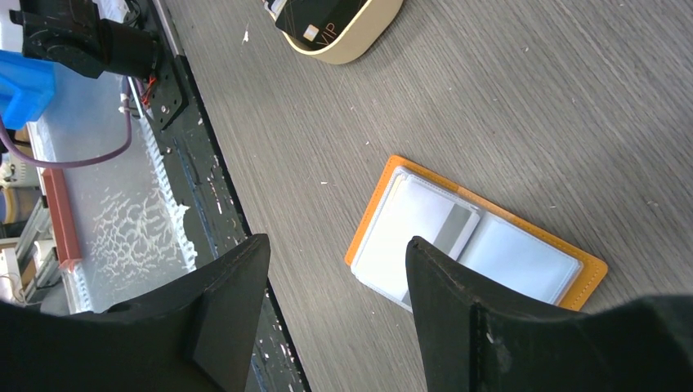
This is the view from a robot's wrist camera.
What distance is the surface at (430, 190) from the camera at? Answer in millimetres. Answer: 247mm
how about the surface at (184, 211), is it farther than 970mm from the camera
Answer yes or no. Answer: no
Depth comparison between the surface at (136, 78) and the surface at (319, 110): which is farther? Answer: the surface at (136, 78)
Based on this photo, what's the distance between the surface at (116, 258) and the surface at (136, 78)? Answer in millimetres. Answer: 300mm
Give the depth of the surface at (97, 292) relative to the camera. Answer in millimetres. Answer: 633mm
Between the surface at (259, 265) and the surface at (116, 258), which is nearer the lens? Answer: the surface at (259, 265)
